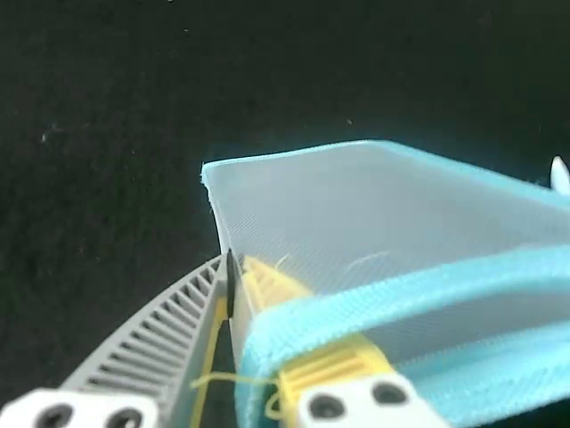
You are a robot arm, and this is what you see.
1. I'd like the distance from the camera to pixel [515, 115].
roughly 30.9 cm
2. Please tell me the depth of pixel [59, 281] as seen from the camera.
roughly 27.3 cm
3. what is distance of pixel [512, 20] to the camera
roughly 34.3 cm
